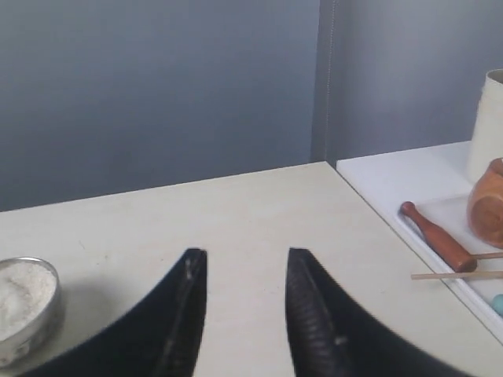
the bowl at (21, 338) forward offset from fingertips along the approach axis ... 22.4 centimetres
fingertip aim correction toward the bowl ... 23.7 centimetres left, 23.5 centimetres down
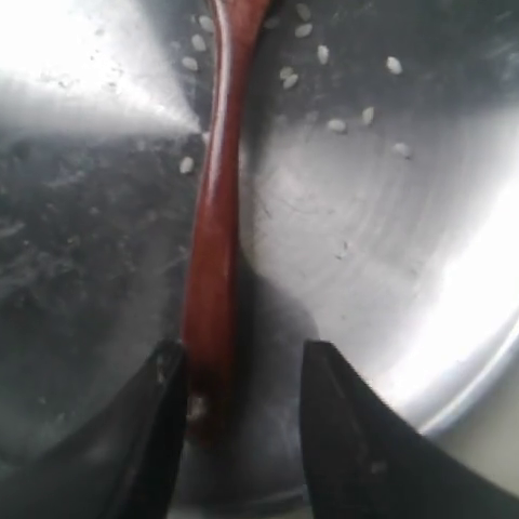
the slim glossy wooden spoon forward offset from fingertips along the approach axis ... 1.7 centimetres
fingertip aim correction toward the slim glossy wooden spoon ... 0.9 centimetres left, 0.2 centimetres up
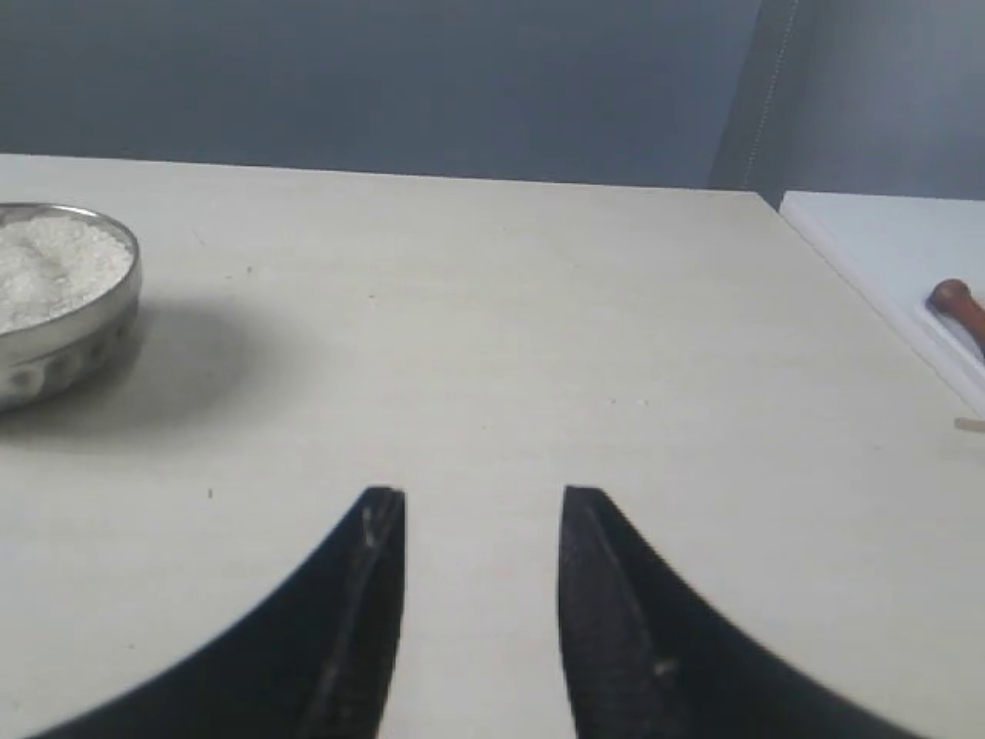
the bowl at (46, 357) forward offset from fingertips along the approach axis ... 22.0 centimetres
